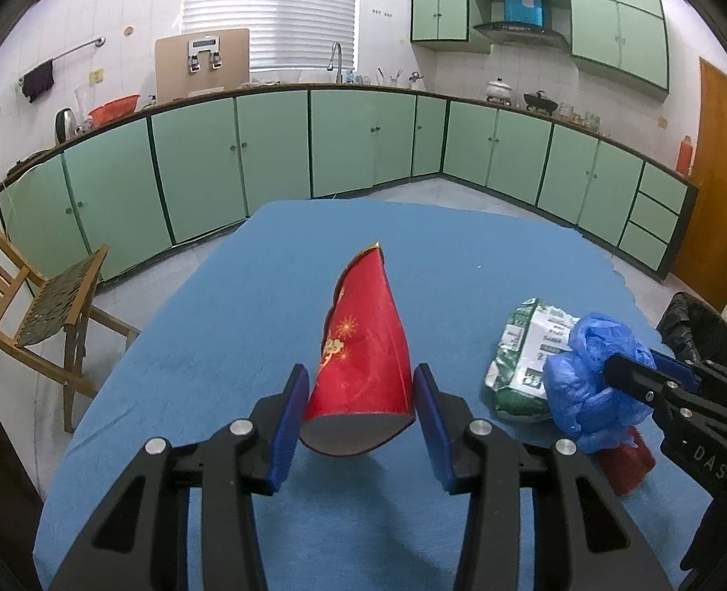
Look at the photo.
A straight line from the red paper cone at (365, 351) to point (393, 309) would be 2.6 cm long.
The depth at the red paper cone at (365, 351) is 11.5 cm.
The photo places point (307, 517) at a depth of 12.1 cm.
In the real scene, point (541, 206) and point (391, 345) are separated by 233.3 cm, point to point.
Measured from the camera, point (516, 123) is 173.0 cm away.
